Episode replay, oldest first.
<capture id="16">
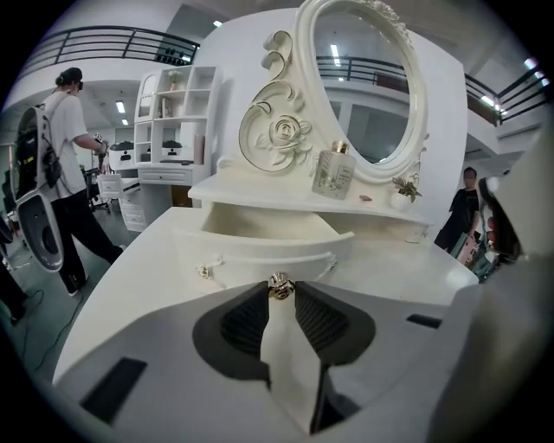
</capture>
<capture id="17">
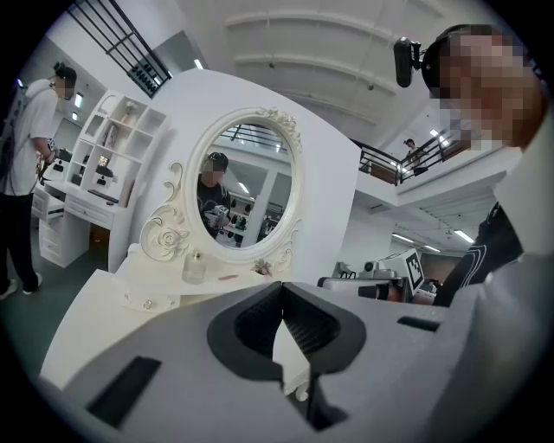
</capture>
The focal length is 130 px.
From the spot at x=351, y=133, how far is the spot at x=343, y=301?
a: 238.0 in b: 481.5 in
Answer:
a
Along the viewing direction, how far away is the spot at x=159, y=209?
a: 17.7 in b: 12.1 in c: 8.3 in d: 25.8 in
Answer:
b
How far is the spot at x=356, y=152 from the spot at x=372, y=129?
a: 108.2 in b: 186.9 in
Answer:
b
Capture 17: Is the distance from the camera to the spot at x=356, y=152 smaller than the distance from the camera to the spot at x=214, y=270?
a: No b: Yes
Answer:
a
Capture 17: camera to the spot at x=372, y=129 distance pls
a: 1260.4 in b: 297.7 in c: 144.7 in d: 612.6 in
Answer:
c
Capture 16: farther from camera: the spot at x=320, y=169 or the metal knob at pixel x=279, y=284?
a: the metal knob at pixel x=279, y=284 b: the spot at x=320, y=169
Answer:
b
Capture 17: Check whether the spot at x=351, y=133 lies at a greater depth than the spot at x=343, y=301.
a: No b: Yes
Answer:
b
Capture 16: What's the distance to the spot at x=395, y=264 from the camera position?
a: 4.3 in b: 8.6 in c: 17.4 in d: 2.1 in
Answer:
b
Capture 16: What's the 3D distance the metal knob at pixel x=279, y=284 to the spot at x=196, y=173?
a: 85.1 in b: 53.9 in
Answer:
b
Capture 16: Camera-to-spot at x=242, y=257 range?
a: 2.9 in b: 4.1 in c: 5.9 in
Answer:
b
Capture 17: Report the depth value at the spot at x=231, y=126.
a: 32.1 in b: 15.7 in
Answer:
b
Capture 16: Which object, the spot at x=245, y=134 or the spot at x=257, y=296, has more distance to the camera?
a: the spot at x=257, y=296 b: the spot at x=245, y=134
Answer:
b
